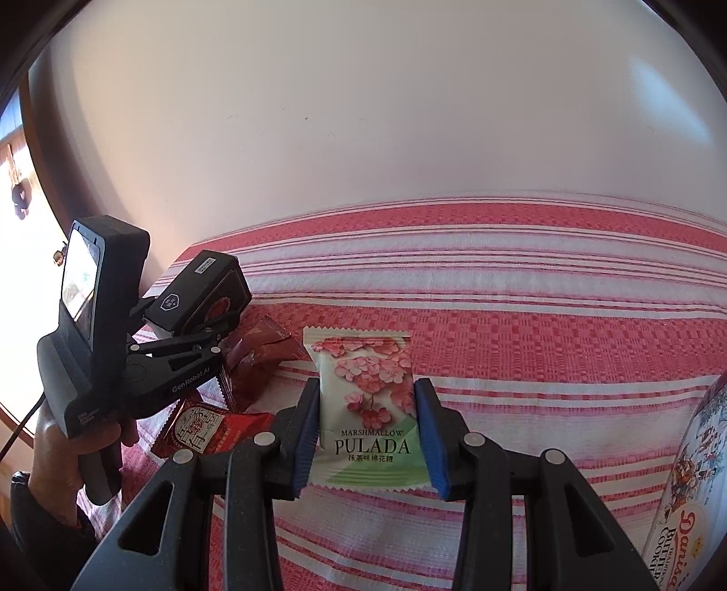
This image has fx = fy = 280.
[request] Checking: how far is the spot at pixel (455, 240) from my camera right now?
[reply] 0.241 m
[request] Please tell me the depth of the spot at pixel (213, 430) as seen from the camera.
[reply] 0.134 m
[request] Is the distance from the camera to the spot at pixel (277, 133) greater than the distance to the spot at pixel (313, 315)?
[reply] Yes
